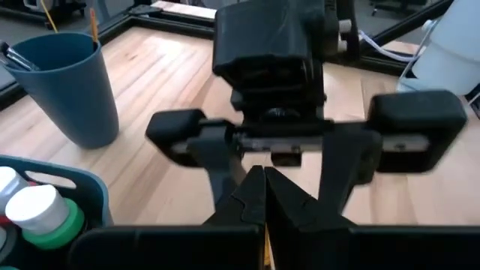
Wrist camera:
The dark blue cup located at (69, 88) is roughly 8.2 cm across.
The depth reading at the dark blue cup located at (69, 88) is 23.9 cm.
